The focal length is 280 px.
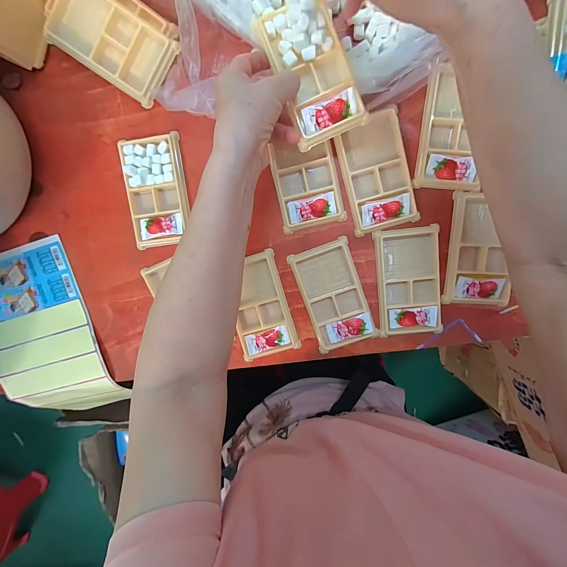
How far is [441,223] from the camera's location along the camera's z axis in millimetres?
354

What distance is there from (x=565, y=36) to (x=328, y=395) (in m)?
0.493

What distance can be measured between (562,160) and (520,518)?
0.775ft

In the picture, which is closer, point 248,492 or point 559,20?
point 248,492

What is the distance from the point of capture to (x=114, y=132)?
368 millimetres

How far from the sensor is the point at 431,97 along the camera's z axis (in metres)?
0.327

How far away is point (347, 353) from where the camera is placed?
15.65 inches

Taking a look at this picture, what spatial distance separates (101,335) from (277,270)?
0.891 ft

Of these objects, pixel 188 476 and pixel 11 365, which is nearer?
pixel 188 476

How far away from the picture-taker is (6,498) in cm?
115.6

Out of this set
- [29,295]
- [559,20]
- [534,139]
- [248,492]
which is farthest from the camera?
[29,295]

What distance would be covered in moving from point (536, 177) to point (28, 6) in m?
0.541

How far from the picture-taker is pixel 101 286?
404 mm

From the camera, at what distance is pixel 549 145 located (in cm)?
19.8

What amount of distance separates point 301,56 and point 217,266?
0.764 feet

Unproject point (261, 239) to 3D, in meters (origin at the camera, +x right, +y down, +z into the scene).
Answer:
(-0.028, -0.057, 0.370)

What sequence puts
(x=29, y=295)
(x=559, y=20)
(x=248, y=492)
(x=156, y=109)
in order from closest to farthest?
(x=248, y=492) → (x=559, y=20) → (x=156, y=109) → (x=29, y=295)

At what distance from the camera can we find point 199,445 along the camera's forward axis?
0.750ft

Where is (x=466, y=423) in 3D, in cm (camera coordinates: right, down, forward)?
(66.9, 51.1, 103.5)

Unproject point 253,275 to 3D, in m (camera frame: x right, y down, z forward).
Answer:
(-0.040, -0.010, 0.373)

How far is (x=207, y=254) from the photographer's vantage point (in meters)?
0.250

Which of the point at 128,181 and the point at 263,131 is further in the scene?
the point at 128,181

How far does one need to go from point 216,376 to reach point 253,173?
0.194m
